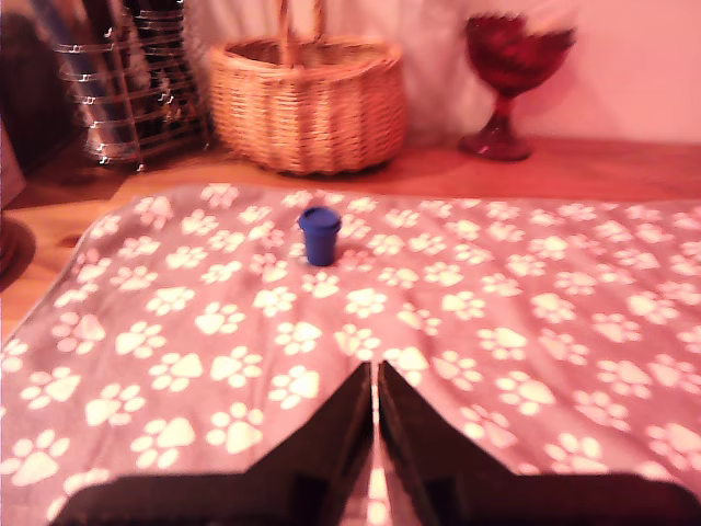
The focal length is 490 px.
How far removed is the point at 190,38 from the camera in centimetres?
56.6

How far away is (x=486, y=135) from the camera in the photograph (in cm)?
63.1

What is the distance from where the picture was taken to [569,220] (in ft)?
1.600

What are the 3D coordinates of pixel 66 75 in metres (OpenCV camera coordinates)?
(-0.288, -0.192, 0.497)

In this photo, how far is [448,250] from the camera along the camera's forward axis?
0.442 m

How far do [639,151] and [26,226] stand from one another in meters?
0.706

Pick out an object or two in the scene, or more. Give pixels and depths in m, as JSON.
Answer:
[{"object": "basket", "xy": [308, 101], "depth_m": 0.494}, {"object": "capsule", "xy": [320, 235], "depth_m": 0.393}]

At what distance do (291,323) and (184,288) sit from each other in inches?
3.74

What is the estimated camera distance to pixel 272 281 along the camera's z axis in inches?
15.59

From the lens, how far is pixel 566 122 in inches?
26.85

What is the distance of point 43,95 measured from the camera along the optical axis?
22.55 inches

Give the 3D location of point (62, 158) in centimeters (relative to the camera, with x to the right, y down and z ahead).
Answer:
(-34.0, -12.7, 58.1)

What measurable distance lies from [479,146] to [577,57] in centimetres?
17.1

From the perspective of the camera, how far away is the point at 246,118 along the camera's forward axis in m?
0.528

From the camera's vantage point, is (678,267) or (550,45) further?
(550,45)

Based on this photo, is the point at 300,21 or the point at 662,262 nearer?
the point at 662,262

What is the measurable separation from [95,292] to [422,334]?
0.248 m

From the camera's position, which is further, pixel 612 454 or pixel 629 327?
pixel 629 327
